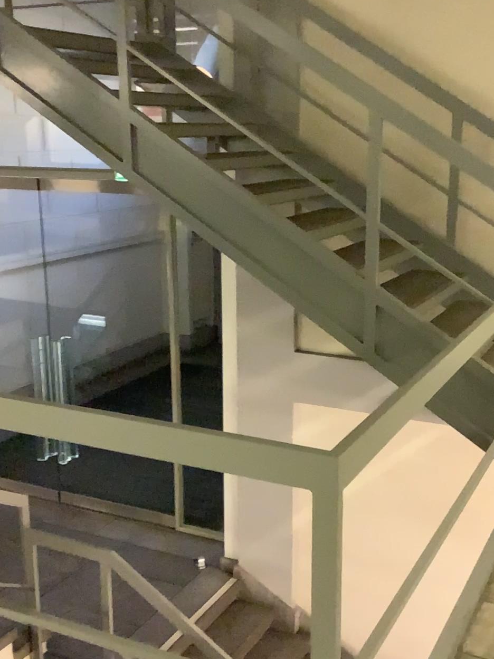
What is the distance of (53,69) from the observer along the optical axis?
4.34m

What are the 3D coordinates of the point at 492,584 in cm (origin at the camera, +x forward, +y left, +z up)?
(279, -82, -85)

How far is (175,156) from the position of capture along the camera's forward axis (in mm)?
4130

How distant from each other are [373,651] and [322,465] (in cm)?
65

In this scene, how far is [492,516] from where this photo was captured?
2852 millimetres

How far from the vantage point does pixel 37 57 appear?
4389mm

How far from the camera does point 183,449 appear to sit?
179cm

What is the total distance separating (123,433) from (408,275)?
9.58 feet

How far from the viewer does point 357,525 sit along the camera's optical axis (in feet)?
8.05

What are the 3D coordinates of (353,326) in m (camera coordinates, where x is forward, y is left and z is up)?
(3.88, -0.49, 0.01)

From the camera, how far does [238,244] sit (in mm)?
4060

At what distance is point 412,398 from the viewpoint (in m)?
2.00

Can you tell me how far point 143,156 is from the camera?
163 inches

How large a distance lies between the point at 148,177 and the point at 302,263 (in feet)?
2.97

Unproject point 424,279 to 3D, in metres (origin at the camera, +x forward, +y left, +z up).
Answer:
(4.42, -0.94, 0.26)
